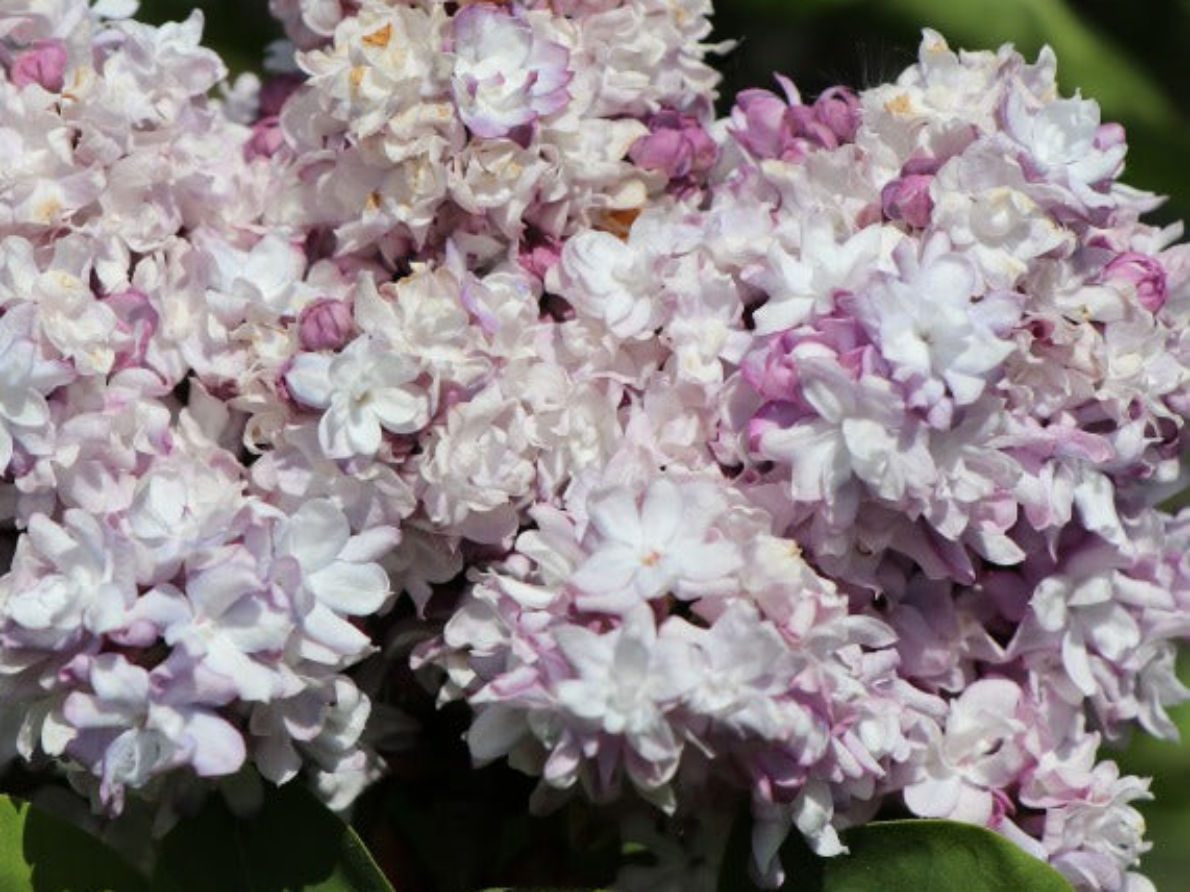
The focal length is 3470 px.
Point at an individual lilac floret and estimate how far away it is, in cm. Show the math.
Position in the image: (505, 71)
Edge pixels: (469, 5), (534, 124)
Apparent size = sqrt((534 - 469)^2 + (124 - 5)^2) = 136 px
True size: about 1.8 cm
Depth = focal length * true size / apparent size = 3470 * 1.8 / 136 = 45.9 cm
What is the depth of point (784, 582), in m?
0.45
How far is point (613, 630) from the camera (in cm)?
44.4
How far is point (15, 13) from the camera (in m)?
0.47
